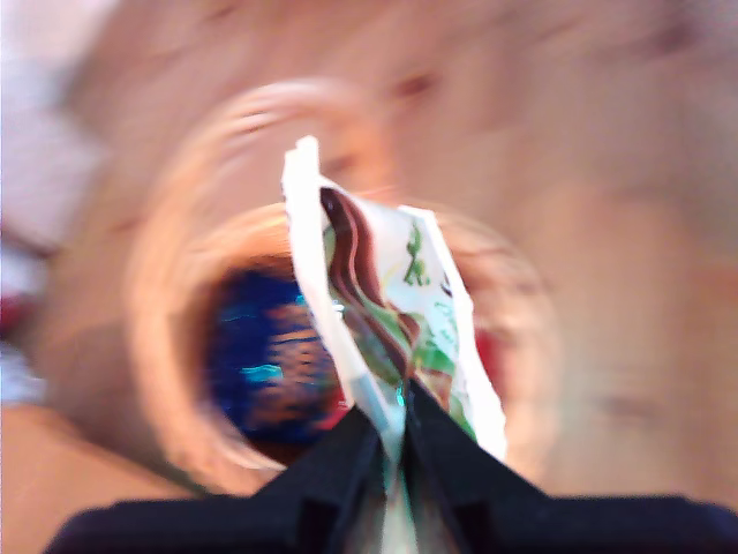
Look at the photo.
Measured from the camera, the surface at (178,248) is 476 millimeters away.
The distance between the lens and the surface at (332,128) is 506 millimeters.
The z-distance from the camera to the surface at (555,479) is 351 millimeters.
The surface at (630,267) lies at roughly 402 millimeters from the camera.
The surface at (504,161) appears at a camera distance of 460 millimeters.
